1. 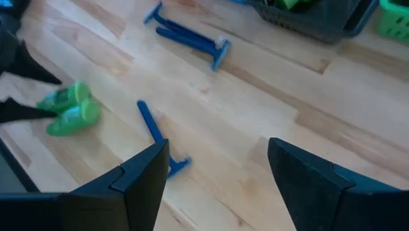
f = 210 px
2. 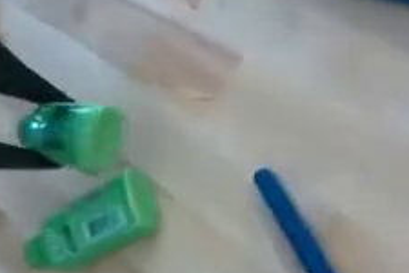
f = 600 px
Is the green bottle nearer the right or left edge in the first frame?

Left

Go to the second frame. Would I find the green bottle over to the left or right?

Left

